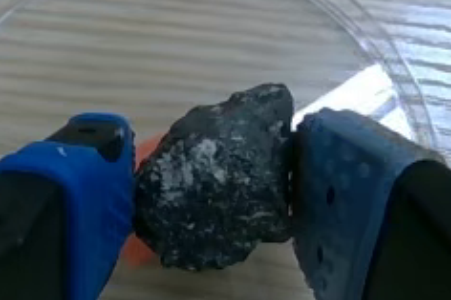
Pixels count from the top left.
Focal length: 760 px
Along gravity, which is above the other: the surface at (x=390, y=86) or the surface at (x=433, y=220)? The surface at (x=433, y=220)
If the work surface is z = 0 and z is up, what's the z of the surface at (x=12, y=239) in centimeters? Approximately 4.0 cm
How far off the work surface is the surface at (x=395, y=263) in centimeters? Approximately 2.5 cm
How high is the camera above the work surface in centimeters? Approximately 13.7 cm
